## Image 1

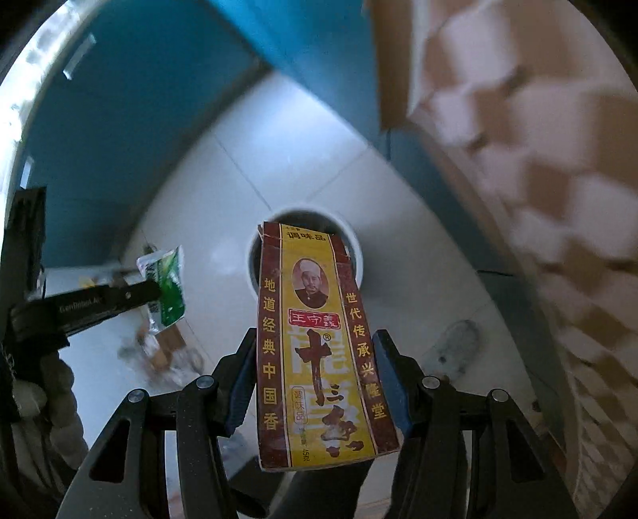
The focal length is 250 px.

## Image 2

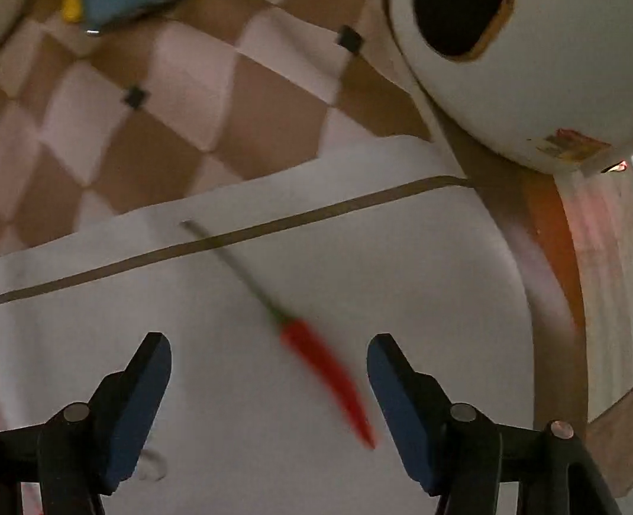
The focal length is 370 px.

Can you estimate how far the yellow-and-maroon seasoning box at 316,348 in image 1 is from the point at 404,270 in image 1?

609 mm

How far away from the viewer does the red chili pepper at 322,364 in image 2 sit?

140 mm

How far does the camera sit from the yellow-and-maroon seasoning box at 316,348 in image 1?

107 mm

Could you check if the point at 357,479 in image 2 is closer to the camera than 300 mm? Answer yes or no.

yes

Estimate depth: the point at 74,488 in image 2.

43 mm

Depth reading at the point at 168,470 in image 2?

131 mm

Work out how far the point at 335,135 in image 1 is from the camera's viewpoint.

700 mm

